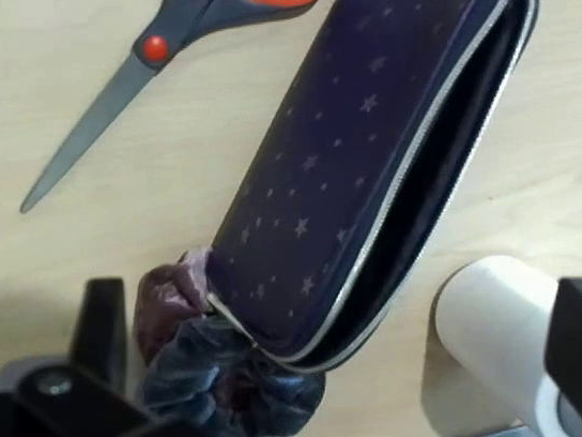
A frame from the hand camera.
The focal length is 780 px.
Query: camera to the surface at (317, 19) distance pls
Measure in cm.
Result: about 40.0 cm
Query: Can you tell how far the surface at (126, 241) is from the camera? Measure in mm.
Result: about 403 mm
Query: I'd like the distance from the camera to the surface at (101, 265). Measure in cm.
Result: about 40.2 cm
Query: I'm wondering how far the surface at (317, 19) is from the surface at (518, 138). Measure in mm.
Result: about 131 mm
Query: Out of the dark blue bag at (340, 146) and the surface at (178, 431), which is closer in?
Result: the surface at (178, 431)
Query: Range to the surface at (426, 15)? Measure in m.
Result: about 0.337 m
